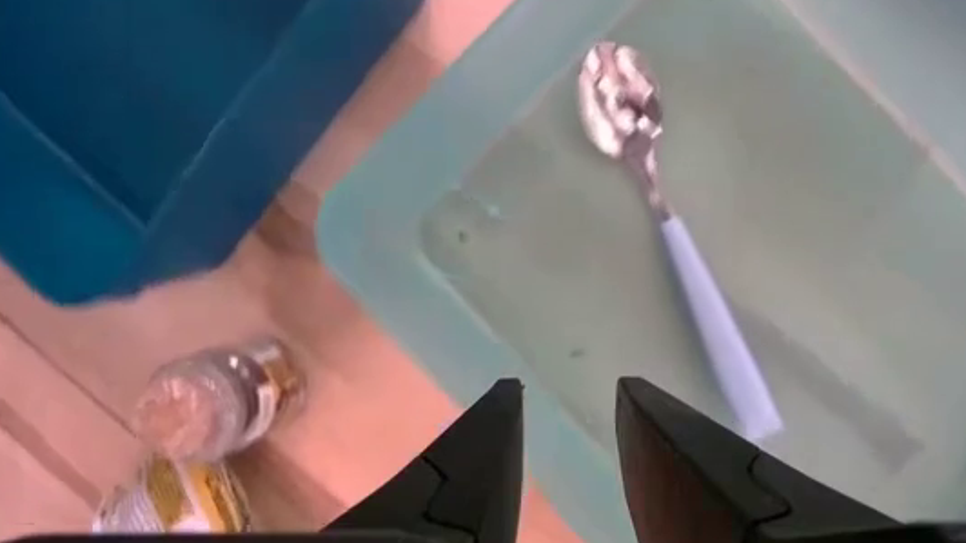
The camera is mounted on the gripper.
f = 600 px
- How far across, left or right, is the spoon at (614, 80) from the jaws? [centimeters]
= right: 2.2
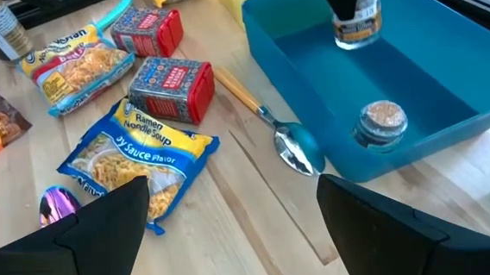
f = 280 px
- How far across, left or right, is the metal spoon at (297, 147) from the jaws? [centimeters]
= right: 7.4
